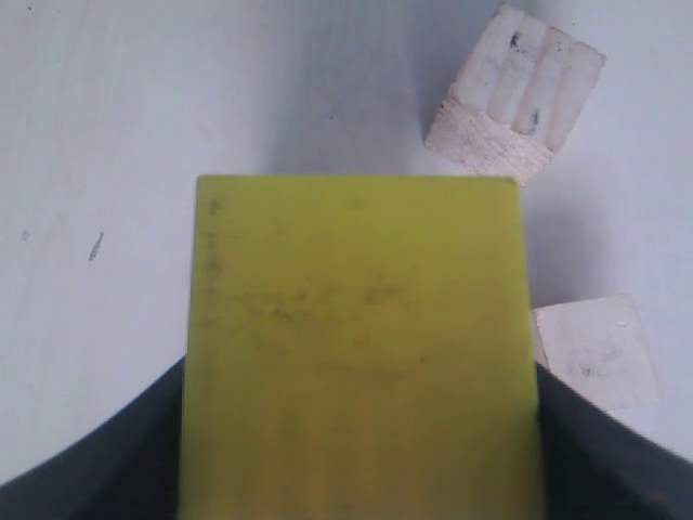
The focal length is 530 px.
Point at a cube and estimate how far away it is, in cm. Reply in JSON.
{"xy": [357, 337], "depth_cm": 8.9}
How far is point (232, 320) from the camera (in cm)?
8.9
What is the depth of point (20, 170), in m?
0.25
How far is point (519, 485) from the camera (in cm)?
6.9
